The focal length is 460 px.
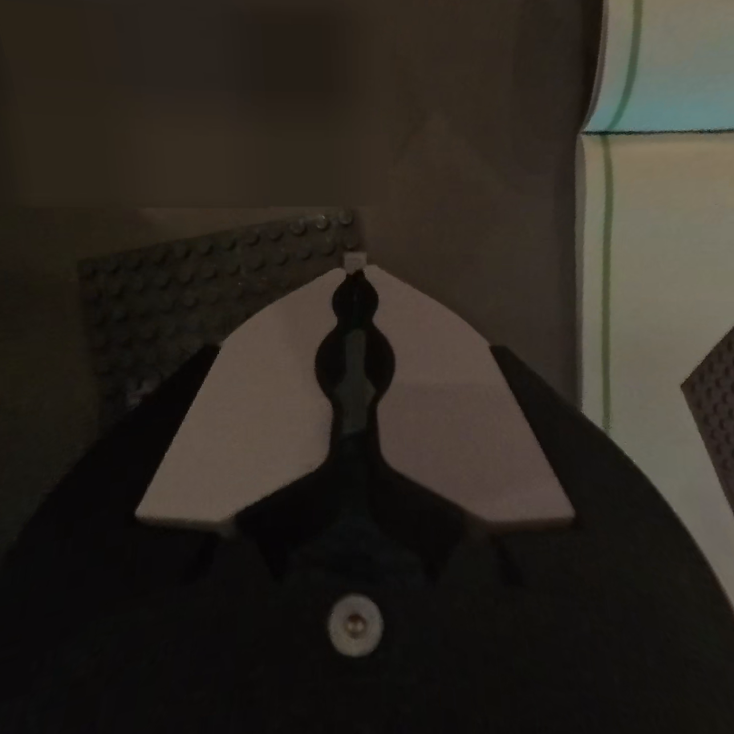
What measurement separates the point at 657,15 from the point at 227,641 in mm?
174

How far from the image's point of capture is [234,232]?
14.8cm

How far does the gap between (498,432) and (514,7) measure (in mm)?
146

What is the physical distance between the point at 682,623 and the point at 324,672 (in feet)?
0.135

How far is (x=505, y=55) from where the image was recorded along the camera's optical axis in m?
0.140

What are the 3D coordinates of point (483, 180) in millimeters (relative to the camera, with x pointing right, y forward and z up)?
(39, 146, 64)

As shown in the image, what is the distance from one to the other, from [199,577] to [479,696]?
0.035m

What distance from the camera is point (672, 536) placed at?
0.067m

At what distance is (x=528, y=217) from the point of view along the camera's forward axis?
0.486 feet

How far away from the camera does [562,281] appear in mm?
151

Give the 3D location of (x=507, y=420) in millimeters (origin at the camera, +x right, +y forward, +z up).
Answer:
(24, 82, -8)

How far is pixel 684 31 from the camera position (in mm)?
120

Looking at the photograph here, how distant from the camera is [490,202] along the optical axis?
0.484 feet

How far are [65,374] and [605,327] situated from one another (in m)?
0.182

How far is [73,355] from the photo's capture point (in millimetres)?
156

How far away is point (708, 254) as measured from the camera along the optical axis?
5.76 inches

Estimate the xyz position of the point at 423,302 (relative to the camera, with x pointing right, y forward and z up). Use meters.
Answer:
(0.013, 0.108, 0.017)
